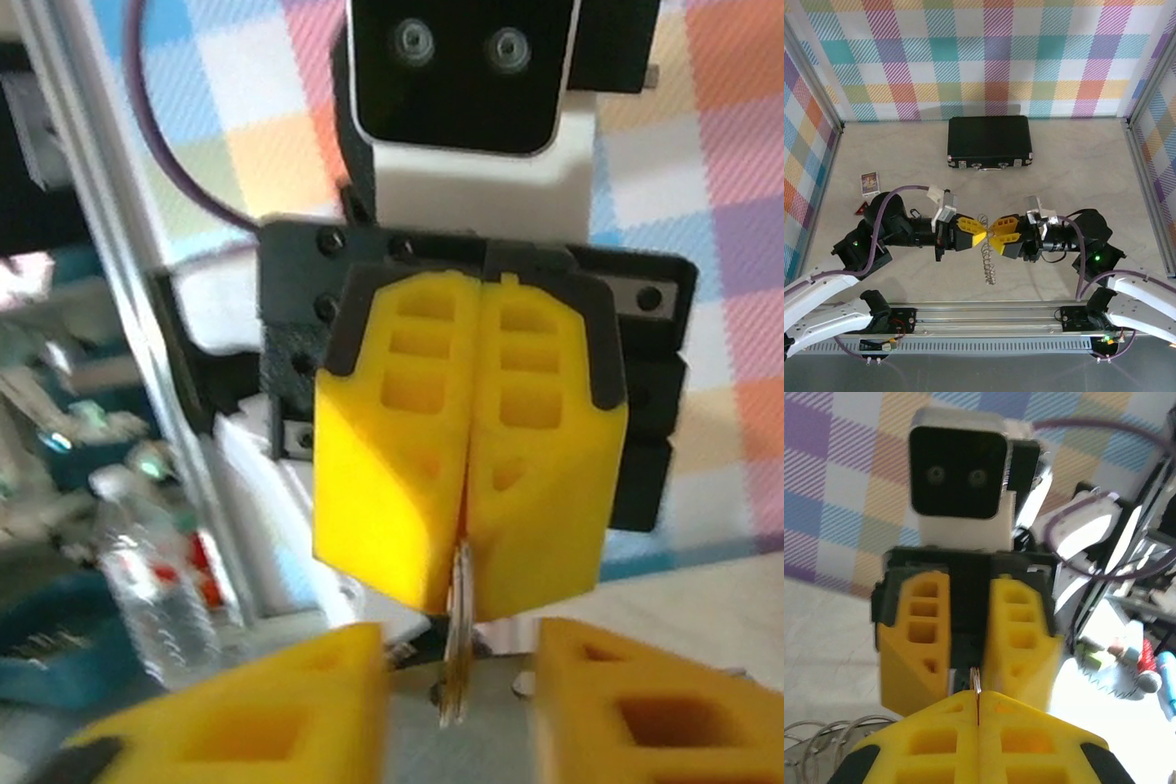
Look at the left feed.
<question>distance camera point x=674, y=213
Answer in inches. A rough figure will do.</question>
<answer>25 inches</answer>
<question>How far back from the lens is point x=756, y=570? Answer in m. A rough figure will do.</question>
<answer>0.65 meters</answer>
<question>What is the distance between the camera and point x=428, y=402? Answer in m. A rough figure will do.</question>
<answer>0.12 meters</answer>
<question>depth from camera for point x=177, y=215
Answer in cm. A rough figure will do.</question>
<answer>72 centimeters</answer>
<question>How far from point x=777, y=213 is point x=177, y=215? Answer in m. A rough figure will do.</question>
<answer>0.58 meters</answer>
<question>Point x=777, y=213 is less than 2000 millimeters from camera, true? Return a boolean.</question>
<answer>true</answer>
